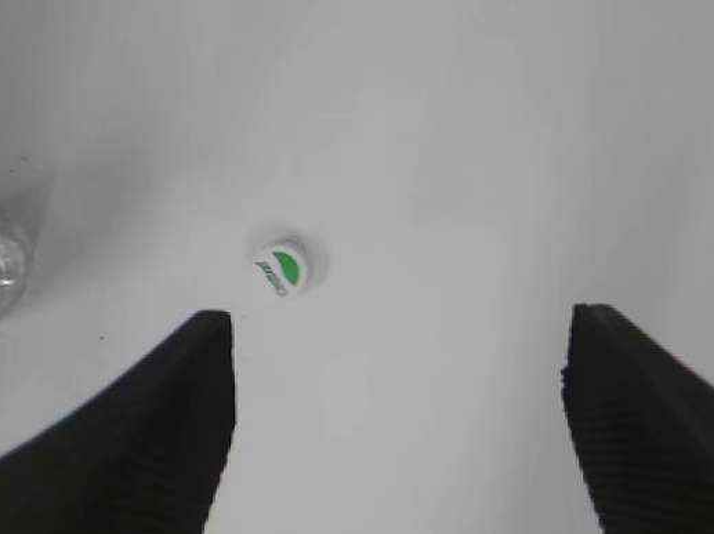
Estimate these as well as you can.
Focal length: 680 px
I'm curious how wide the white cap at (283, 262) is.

~2.4 centimetres

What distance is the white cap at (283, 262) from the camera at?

~36.1 centimetres

